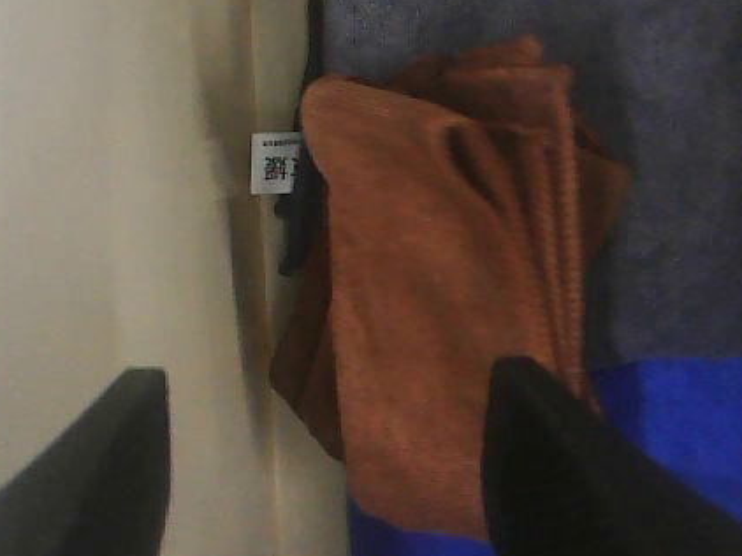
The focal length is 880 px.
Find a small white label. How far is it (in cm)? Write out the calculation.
Position in the image: (271, 166)
Edge pixels: (276, 132), (276, 194)
Span in the image = 194 − 132 = 62 px
True span ≈ 2.5 cm
Depth = focal length × true span ÷ span in the image = 880 × 2.5 ÷ 62 = 35.5 cm
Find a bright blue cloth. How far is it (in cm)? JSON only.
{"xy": [705, 458], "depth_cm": 30.8}
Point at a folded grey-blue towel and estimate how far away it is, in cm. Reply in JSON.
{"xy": [635, 36], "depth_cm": 31.5}
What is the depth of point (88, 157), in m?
0.24
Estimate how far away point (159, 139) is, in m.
0.29
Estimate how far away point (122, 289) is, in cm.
25.5
